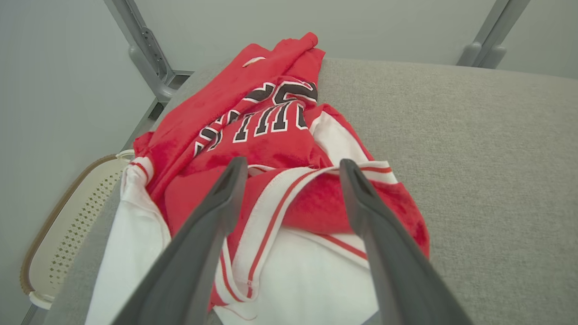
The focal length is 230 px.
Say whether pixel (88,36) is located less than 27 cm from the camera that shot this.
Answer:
no
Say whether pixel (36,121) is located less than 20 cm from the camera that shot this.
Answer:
no
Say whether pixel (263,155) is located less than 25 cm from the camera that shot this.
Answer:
yes
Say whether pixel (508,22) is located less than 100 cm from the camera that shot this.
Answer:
yes
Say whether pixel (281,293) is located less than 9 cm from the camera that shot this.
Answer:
no
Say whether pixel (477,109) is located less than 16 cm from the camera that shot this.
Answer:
no
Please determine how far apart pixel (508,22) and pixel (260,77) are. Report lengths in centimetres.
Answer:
Roughly 69.2 cm in a straight line.
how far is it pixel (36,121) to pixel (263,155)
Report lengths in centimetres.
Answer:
Roughly 50.8 cm.
